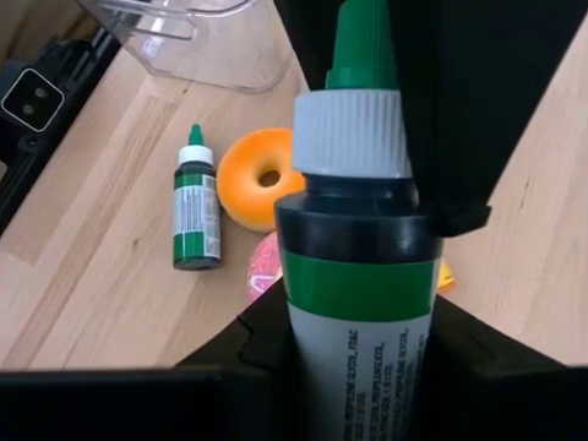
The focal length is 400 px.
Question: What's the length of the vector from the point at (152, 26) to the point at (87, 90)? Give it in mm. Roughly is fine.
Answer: 136 mm.

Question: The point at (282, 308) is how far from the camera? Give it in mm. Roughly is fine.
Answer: 80 mm.

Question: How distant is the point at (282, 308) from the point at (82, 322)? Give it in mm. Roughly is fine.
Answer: 303 mm.

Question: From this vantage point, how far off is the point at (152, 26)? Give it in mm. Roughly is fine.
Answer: 296 mm.

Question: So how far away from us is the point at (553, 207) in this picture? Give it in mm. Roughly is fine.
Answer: 287 mm.

